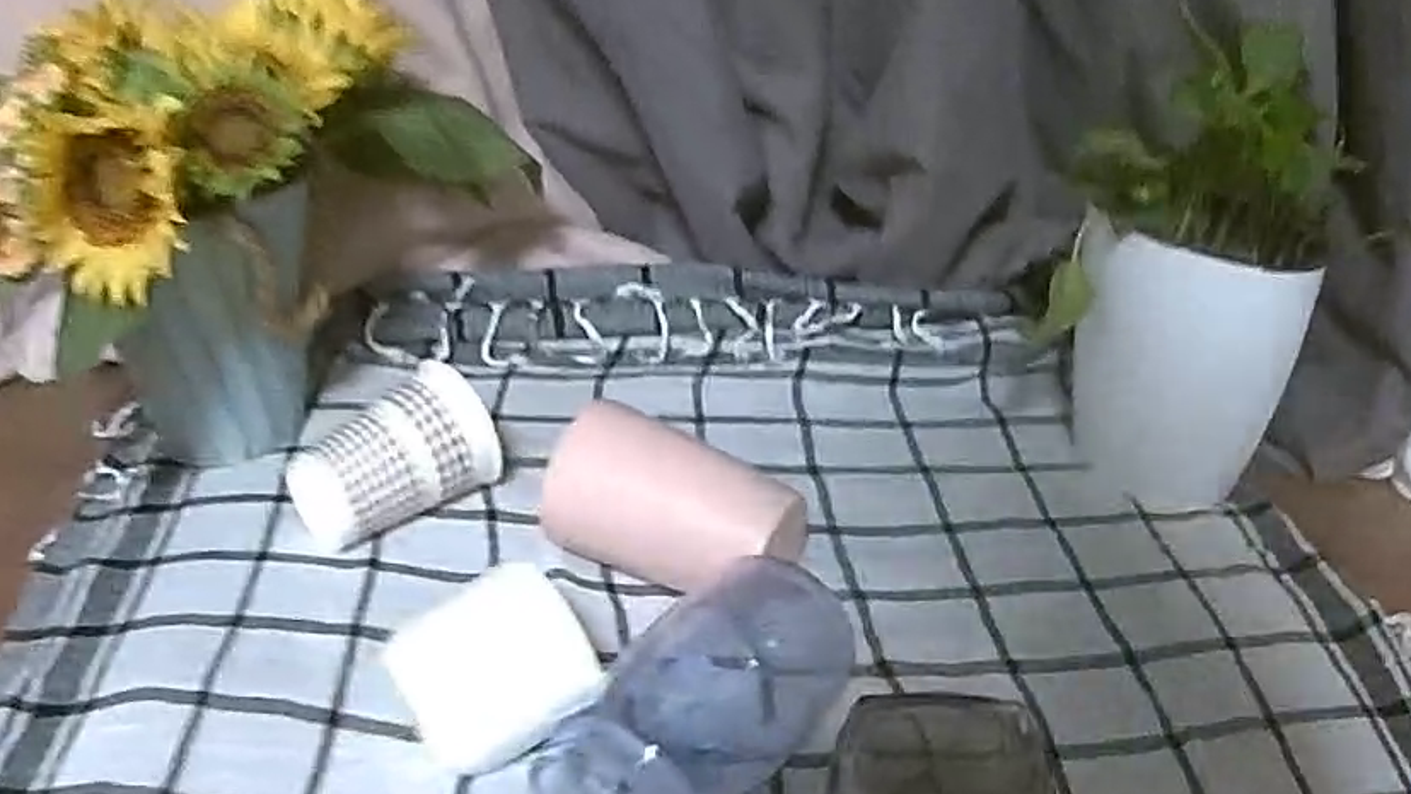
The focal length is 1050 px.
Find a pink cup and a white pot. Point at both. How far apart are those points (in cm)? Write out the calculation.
Pink cup: at (650, 501), depth ≈ 46.0 cm
White pot: at (1181, 347), depth ≈ 47.7 cm
Offset in the image plane ≈ 29.1 cm
Depth offset = 47.7 − 46.0 = 1.7 cm
Total distance = √(offset in the image plane² + depth offset²) = √(29.1² + 1.7²) = 29.1 cm
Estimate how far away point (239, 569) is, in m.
0.510
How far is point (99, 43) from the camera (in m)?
0.434
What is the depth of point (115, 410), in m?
0.666
